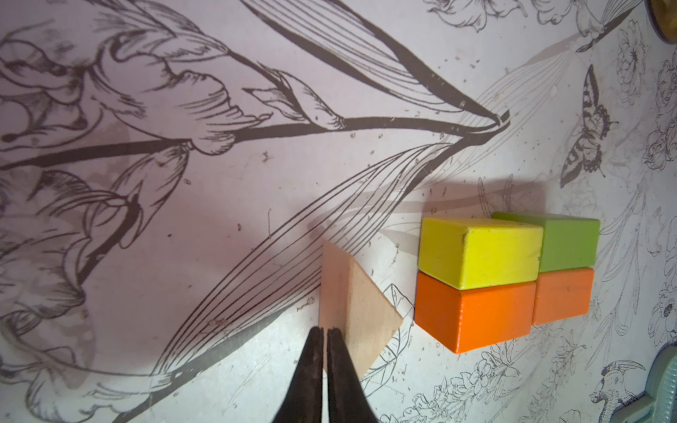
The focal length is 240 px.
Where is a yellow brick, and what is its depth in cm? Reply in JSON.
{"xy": [473, 253], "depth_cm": 11.4}
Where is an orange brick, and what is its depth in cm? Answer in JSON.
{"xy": [471, 319], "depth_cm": 11.8}
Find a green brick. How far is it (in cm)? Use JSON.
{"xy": [569, 234], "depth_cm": 14.3}
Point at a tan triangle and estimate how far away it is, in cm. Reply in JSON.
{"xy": [355, 309], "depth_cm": 9.3}
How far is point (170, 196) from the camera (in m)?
0.094
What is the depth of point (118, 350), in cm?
9.2
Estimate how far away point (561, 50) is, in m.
0.173
